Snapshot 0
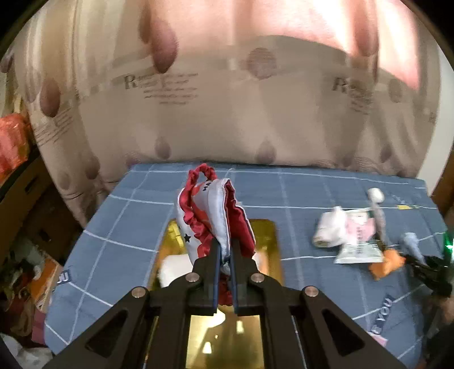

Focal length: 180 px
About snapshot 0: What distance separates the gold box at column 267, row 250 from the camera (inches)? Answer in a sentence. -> The z-distance from the camera to the gold box at column 267, row 250 is 10.6 in.
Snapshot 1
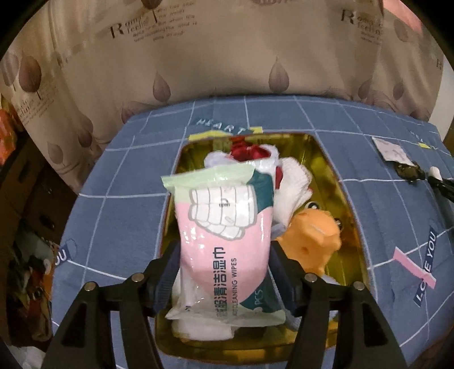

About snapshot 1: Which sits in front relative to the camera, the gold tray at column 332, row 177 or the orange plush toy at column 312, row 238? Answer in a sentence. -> When the gold tray at column 332, row 177 and the orange plush toy at column 312, row 238 are compared by distance to the camera, the closer is the orange plush toy.
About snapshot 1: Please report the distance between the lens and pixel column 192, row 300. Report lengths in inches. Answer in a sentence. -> Pixel column 192, row 300 sits 3.8 in from the camera.
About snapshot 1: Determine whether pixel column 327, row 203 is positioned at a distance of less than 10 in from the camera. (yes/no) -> Yes.
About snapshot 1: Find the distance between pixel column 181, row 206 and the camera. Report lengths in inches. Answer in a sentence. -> The distance from the camera to pixel column 181, row 206 comes out to 4.5 in.
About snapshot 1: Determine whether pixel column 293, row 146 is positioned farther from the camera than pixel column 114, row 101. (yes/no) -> No.
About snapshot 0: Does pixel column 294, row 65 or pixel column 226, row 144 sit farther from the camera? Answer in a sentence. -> Given pixel column 294, row 65 and pixel column 226, row 144, the farther one from the lens is pixel column 226, row 144.
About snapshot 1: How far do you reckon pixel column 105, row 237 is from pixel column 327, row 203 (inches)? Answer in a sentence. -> Pixel column 105, row 237 and pixel column 327, row 203 sit about 11.8 in from each other.
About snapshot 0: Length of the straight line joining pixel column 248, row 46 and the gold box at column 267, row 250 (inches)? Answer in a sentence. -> As the crow flies, pixel column 248, row 46 to the gold box at column 267, row 250 is 16.4 in.
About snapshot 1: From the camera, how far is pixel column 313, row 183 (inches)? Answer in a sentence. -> Pixel column 313, row 183 has a depth from the camera of 8.1 in.
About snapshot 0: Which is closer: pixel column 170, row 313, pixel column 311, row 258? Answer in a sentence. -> Of pixel column 311, row 258 and pixel column 170, row 313, the one nearer the lens is pixel column 170, row 313.
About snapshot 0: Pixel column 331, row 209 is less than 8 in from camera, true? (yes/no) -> No.
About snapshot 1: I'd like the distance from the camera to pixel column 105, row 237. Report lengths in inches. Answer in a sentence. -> The depth of pixel column 105, row 237 is 8.2 in.
